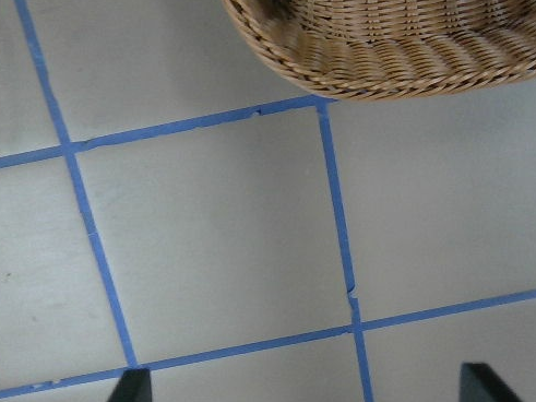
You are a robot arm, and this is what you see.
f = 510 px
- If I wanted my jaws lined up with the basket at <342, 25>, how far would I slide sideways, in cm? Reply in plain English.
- To be in line with the basket at <342, 25>, the fingertips should slide 5.2 cm to the right.
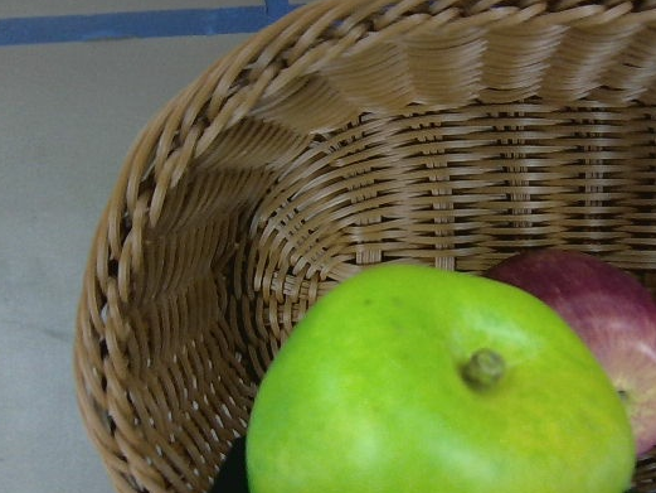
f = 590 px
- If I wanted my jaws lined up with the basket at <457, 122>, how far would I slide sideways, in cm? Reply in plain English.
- To be in line with the basket at <457, 122>, the fingertips should slide 1.5 cm to the right.
